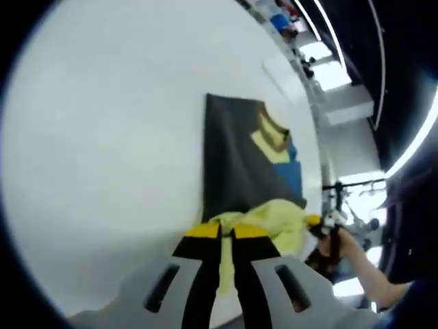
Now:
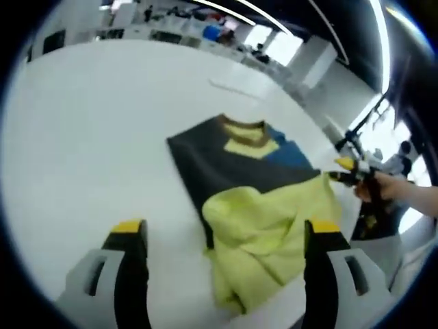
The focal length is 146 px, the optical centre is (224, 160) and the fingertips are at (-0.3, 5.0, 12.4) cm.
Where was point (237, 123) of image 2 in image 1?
[269, 118]
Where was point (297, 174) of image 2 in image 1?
[290, 194]
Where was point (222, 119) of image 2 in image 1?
[260, 107]
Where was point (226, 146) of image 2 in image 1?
[253, 134]
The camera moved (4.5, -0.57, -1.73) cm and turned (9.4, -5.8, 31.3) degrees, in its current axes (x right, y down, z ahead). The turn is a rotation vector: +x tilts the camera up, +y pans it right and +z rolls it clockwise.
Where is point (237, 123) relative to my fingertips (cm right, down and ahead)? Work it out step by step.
Same point in image 1: (269, 118)
Lens distortion: small
Without the rotation = (269, 118) rotated by (-9.4, 5.8, -31.3) degrees = (261, 120)
Shift in x = 261 - 237 = 24 px
Pixels from centre = 261 - 224 = 37 px
Depth = (focal length × move right - pixels from centre × move ahead) / shift = (146 × 4.5 - 37 × (-1.73)) / 24 = (657 - (-64.01)) / 24 = 721.01 / 24 = 30.0 cm
Right of the camera ≈ 2.7 cm
Down from the camera ≈ -7.9 cm
Offset = (right, down, depth) - fingertips = (2.7, -7.9, 30.0) - (-0.3, 5.0, 12.4) = (3.0, -12.9, 17.6) cm
Between the fingers? no
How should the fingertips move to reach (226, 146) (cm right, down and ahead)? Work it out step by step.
Same point in image 1: (253, 134)
Lens distortion: small
Without the rotation = (253, 134) rotated by (-9.4, 5.8, -31.3) degrees = (256, 142)
Shift in x = 256 - 226 = 30 px
Pixels from centre = 256 - 224 = 32 px
Depth = (focal length × move right - pixels from centre × move ahead) / shift = (146 × 4.5 - 32 × (-1.73)) / 30 = (657 - (-55.36)) / 30 = 712.36 / 30 = 23.7 cm
Right of the camera = (x - centre x) × depth / focal length = (226 - 224) × 23.7 / 146 = 0.3 cm
Down from the camera = (y - centre y) × depth / focal length = (146 - 160) × 23.7 / 146 = -2.3 cm
Offset = (right, down, depth) - fingertips = (0.3, -2.3, 23.7) - (-0.3, 5.0, 12.4) = (0.6, -7.3, 11.3) cm
Between the fingers? no
